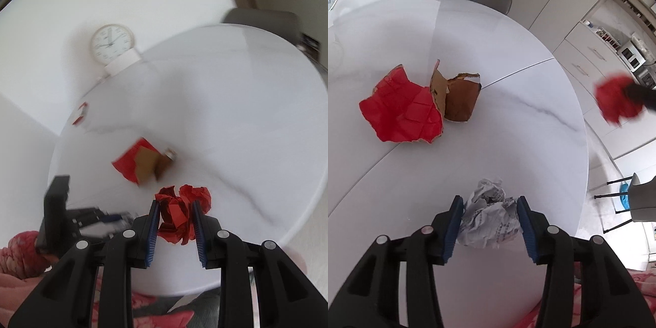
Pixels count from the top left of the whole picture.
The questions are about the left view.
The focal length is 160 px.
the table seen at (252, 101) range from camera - 11.2 in
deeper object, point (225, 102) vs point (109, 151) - point (109, 151)
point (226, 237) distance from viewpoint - 2.8 in
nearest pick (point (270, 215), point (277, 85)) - point (270, 215)
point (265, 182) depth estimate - 8.5 in
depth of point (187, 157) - 12.1 in
